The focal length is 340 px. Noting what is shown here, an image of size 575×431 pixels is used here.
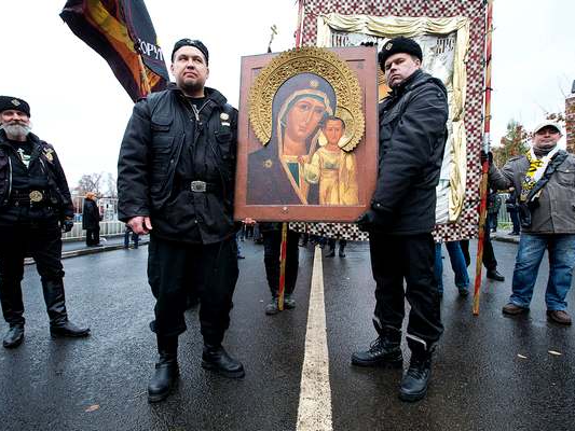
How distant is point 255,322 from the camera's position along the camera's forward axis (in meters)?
3.44

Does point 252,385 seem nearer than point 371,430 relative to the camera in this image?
No

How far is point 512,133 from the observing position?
39269 millimetres

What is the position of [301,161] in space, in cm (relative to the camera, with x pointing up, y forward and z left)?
(36, 225, -9)

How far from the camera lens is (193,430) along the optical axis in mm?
1686

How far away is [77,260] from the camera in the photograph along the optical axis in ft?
27.9

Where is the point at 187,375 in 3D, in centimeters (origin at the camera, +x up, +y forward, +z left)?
(-109, 230, 68)

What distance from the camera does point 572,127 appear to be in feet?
53.7

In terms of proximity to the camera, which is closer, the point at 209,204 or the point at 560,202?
the point at 209,204

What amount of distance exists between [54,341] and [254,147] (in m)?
2.47

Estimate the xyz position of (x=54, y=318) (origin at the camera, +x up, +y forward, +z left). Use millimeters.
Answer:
(-942, 3083, 2130)

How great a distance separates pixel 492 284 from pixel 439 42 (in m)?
3.64

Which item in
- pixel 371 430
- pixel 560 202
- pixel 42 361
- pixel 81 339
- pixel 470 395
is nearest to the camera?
pixel 371 430

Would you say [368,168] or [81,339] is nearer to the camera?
[368,168]

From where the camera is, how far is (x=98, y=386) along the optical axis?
7.01ft

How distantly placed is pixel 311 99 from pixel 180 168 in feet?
3.24

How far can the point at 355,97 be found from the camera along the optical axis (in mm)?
2230

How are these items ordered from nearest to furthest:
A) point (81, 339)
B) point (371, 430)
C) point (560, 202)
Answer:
1. point (371, 430)
2. point (81, 339)
3. point (560, 202)

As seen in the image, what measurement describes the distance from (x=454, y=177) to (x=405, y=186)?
2465 mm

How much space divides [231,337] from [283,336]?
46cm

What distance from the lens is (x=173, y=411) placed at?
1861mm

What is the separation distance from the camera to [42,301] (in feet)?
14.0

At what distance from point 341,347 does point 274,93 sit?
2.03 metres
